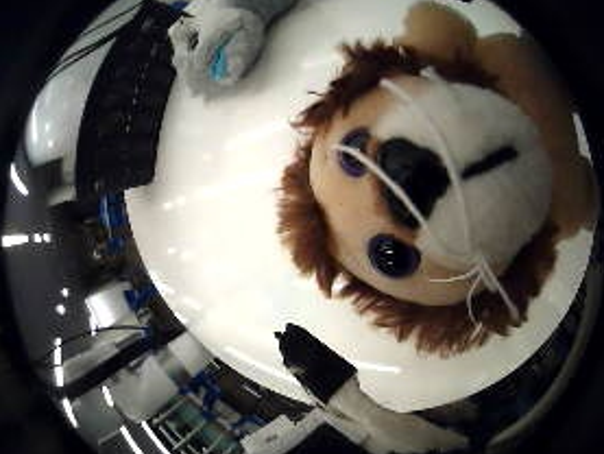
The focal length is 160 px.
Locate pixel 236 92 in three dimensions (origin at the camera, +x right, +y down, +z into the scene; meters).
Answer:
(-0.056, -0.117, 0.113)

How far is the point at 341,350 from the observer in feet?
0.386

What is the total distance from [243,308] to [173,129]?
0.248 m

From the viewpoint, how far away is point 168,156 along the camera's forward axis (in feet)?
0.592

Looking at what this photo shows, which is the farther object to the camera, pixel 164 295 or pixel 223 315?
pixel 164 295

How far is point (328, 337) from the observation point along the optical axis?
0.397 feet

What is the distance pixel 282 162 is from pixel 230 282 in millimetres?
132

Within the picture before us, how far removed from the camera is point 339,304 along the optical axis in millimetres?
111

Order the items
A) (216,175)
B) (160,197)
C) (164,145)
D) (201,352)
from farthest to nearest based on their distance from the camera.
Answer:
(201,352)
(160,197)
(164,145)
(216,175)

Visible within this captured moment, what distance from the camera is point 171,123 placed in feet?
0.555

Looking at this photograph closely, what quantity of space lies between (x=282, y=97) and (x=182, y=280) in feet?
0.939

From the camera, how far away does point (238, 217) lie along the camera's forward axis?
5.37 inches

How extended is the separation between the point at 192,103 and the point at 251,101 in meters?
0.103

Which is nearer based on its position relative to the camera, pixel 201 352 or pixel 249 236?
pixel 249 236

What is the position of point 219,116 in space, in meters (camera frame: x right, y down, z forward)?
(-0.076, -0.103, 0.127)

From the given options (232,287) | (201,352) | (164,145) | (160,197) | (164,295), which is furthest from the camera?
(164,295)

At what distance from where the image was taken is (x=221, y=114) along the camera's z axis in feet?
0.410

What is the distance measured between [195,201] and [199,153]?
0.171 feet

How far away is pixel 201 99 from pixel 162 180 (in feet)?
0.459

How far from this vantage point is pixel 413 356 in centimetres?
9.0

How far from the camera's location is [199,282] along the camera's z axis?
19.6 centimetres

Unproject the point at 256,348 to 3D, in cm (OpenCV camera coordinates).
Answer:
(-5.8, 15.1, 17.2)

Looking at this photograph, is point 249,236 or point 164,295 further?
point 164,295
